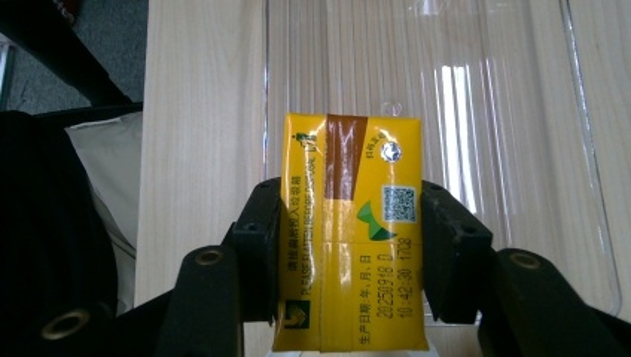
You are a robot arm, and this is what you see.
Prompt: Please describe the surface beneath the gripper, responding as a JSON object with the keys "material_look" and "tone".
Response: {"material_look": "wood grain", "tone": "light"}

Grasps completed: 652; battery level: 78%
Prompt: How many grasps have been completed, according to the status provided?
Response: 652 grasps

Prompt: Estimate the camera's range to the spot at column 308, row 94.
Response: It's 243 millimetres away.

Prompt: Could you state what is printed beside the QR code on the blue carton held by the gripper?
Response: The carton is yellow, not blue; a green shape and printed text are near the code.

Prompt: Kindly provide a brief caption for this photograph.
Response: Gripper holding a yellow carton

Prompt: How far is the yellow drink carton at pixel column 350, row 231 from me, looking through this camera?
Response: Close to 73 millimetres.

